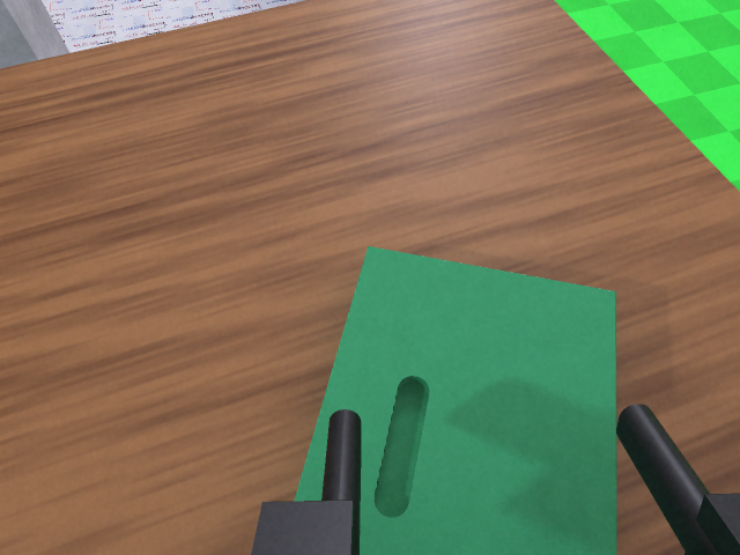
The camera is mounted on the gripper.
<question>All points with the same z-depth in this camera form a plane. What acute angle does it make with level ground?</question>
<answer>32 degrees</answer>
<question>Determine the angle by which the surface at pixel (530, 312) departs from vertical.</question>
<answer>90 degrees</answer>
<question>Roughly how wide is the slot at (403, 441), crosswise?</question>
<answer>1 cm</answer>
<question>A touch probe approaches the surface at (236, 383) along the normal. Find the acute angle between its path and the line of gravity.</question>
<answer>0 degrees</answer>
